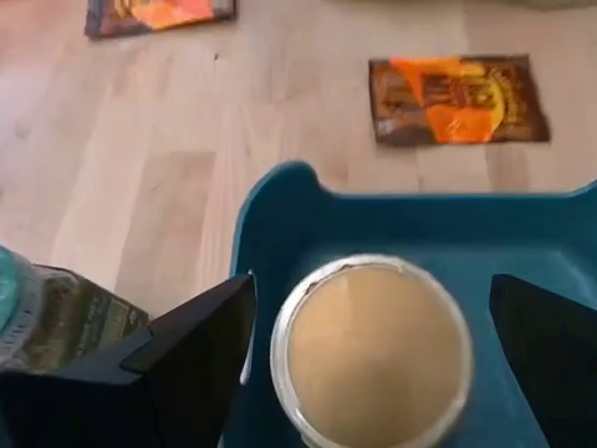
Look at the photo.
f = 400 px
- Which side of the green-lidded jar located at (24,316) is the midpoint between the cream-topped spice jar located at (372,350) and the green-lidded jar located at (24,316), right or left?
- Right.
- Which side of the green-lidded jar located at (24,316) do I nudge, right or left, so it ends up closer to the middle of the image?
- Left.
